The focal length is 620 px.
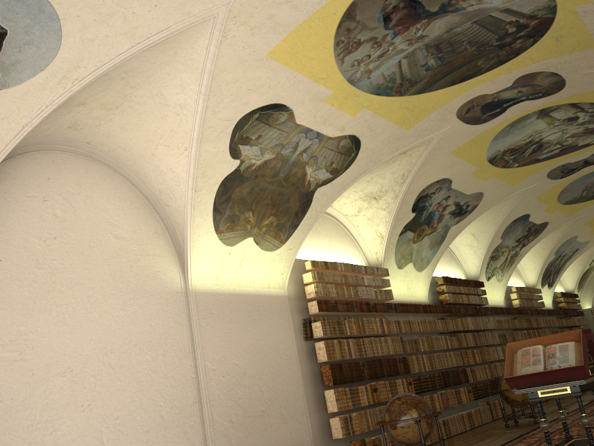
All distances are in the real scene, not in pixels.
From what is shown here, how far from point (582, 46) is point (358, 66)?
4531mm

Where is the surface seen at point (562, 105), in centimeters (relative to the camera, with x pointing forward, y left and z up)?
(1552, -659, 291)

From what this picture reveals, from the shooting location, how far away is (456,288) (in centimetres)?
2179

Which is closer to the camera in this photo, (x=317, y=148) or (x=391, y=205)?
(x=317, y=148)

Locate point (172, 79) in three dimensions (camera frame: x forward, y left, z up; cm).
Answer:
(1001, 204, 235)

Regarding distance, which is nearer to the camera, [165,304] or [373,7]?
[373,7]

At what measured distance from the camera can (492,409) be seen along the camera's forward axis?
19.8 m

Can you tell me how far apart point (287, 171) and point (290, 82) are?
250cm

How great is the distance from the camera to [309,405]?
46.2 ft

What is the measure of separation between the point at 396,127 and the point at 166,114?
5773mm

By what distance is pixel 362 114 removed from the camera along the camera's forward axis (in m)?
13.1

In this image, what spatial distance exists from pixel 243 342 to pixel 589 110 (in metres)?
10.6

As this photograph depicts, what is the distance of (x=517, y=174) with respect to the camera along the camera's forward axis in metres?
20.0

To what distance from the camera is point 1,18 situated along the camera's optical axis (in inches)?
296

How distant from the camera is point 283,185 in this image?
1339 centimetres

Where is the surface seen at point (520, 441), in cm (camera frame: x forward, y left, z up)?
(1333, -477, -466)

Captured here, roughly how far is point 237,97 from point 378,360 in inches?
324

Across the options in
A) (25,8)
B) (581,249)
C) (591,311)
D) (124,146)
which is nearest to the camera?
(25,8)

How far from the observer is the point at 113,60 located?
29.0 ft

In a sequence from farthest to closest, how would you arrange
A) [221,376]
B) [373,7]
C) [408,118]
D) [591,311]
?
[591,311] > [408,118] > [221,376] > [373,7]

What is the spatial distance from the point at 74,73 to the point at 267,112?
388cm

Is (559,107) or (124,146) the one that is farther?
(559,107)

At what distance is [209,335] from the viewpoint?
39.6 feet
